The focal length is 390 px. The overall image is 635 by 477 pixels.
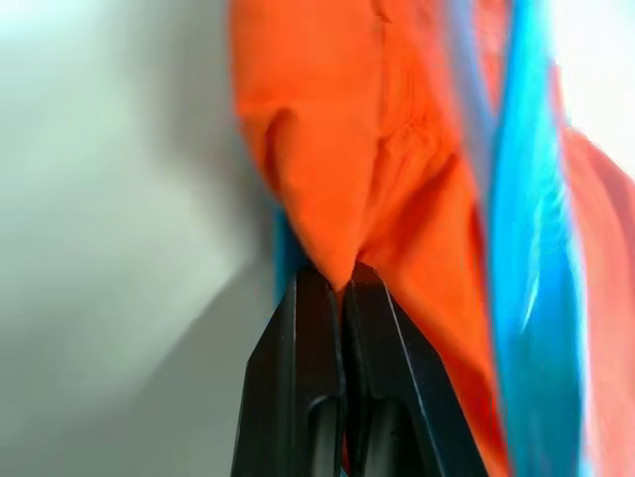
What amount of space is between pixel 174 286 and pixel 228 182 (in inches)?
1.08

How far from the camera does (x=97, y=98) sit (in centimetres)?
9.0

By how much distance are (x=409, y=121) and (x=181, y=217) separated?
0.07 meters

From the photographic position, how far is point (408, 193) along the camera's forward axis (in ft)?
0.37

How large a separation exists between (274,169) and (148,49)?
0.04 m

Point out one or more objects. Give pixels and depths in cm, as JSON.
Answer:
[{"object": "orange cloth", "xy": [328, 188], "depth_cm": 8.8}]

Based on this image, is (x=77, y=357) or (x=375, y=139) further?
(x=375, y=139)

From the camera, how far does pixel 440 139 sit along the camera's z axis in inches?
4.98

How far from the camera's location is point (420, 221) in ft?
0.36

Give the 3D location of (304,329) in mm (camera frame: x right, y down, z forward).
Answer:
(-1, 15, 67)

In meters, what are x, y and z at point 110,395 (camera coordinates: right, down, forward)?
(-0.040, 0.031, 0.078)

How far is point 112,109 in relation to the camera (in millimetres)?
91

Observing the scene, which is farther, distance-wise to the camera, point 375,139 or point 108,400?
point 375,139

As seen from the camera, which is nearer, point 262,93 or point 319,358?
point 319,358

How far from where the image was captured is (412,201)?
112mm

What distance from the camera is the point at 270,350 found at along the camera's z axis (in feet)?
0.21

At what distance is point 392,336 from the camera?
6.7 centimetres

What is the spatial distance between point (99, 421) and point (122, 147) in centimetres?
5.8
